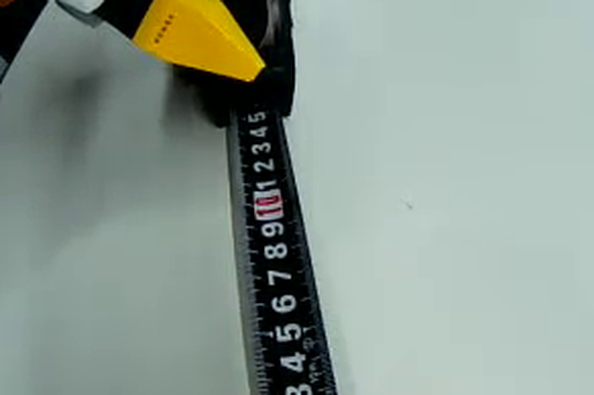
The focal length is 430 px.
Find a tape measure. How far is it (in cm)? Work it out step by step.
Pixel: (293, 383)
Endpoints: (242, 311), (316, 296)
Size in pixels = sqrt((316 - 242)^2 + (311 - 296)^2) = 76 px
Actual size: about 2.4 cm
Distance = focal length * actual size / size in pixels = 430 * 2.4 / 76 = 13.6 cm
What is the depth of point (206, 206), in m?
0.18
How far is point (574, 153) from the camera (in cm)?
18.1
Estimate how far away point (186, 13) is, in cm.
12.9
